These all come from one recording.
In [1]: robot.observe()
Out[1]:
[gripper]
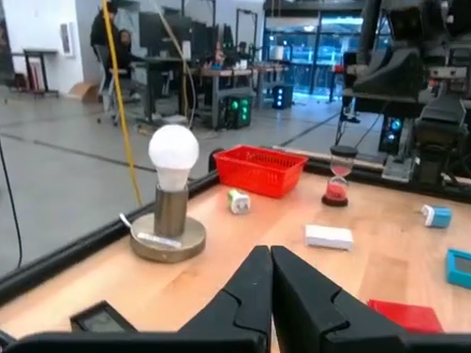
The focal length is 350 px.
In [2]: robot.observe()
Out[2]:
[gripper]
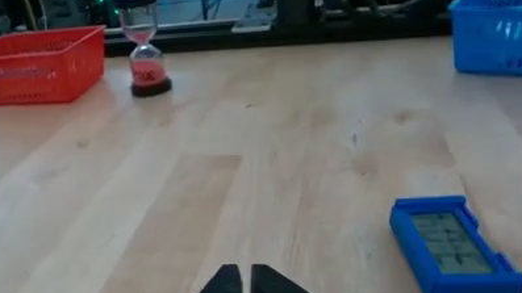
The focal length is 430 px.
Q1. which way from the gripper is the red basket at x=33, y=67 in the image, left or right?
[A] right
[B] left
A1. B

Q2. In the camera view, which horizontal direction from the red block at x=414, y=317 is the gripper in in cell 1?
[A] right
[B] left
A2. B

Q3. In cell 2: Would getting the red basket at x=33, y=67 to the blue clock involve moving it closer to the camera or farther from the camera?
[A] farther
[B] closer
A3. B

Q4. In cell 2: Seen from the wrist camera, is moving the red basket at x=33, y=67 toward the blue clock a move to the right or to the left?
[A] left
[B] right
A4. B

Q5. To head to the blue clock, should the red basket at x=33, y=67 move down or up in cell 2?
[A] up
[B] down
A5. B

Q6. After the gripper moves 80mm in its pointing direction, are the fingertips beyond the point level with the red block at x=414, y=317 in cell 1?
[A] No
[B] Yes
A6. A

